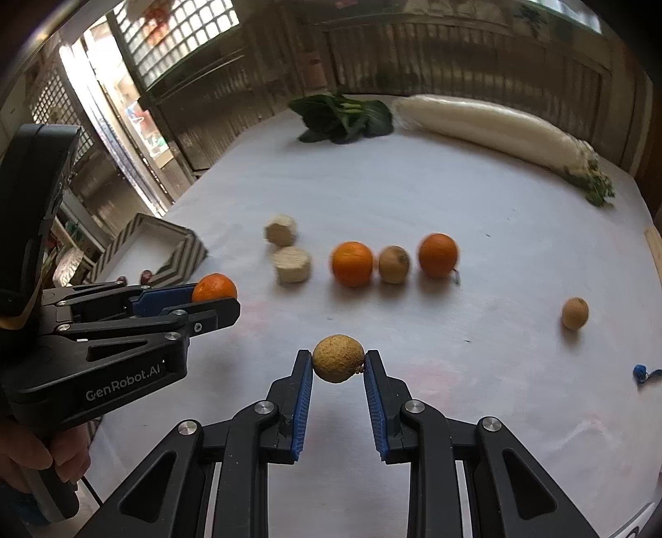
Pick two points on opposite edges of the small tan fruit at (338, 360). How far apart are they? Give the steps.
Physical size ~ 2.2 cm
Edges: (327, 336), (348, 379)
Apparent size = sqrt((348 - 327)**2 + (379 - 336)**2) = 48 px
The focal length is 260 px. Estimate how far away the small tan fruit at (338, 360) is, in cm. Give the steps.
Distance = focal length * physical size / apparent size = 260 * 2.2 / 48 = 11.9 cm
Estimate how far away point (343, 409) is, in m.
0.15
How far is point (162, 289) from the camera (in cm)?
13.9
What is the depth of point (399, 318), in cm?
17.1
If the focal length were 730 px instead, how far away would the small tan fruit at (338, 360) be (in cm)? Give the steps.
Distance = focal length * physical size / apparent size = 730 * 2.2 / 48 = 33.5 cm
